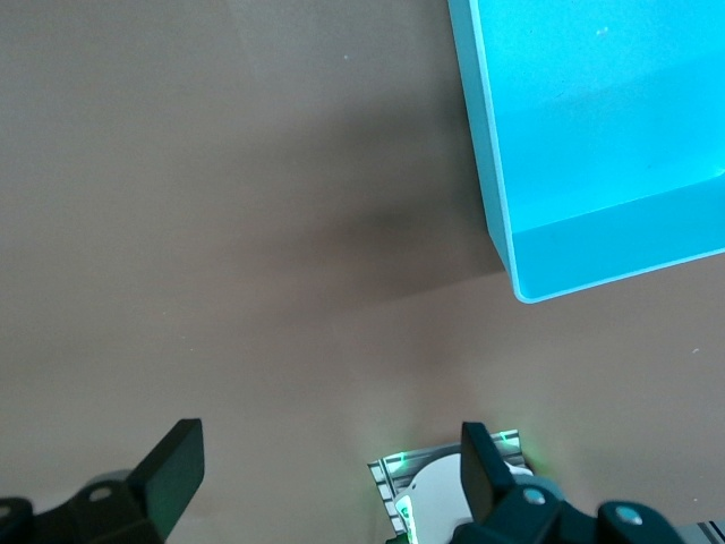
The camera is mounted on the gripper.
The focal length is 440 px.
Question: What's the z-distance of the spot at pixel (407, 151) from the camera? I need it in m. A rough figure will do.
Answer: 0.38

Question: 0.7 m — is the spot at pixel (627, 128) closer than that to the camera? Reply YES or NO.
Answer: YES

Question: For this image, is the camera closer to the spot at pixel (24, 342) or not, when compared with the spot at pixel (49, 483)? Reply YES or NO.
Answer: YES

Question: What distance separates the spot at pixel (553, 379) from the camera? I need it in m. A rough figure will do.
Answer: 0.51

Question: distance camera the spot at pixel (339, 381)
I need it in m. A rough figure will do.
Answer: 0.50

